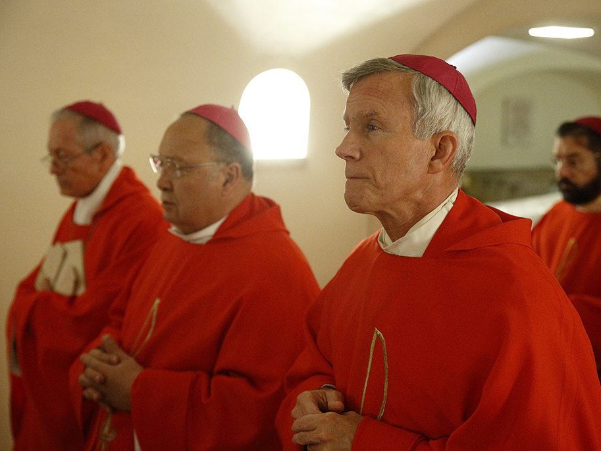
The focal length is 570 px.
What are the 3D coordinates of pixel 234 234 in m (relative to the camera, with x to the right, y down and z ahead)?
(-0.33, 0.05, 2.83)

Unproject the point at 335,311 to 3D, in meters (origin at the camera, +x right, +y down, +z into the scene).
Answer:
(0.14, 0.33, 2.22)

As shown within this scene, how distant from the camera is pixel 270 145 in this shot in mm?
5280

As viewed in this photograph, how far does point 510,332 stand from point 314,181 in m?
3.61

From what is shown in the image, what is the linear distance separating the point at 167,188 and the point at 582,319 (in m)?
2.57

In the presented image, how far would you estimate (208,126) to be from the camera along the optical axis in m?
2.92

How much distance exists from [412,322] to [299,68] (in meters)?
3.50

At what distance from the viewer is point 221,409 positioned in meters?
2.48

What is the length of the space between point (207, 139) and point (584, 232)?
2720 mm

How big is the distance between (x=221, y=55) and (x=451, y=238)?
3.49m

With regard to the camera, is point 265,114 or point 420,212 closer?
point 420,212

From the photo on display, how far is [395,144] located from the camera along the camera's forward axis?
191cm

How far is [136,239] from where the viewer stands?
3.66m

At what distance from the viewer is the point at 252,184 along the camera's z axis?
10.1ft

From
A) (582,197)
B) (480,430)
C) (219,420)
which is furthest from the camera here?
(582,197)

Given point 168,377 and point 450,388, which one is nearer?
point 450,388

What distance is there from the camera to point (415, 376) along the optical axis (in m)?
1.79

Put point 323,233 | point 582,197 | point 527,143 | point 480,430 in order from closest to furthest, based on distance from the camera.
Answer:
1. point 480,430
2. point 582,197
3. point 323,233
4. point 527,143

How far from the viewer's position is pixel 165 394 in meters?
2.55

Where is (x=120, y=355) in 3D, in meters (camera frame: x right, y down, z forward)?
(-0.88, 0.63, 2.78)

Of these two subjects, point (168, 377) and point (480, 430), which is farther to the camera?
point (168, 377)

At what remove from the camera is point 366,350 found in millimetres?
1961

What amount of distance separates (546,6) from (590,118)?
951 mm
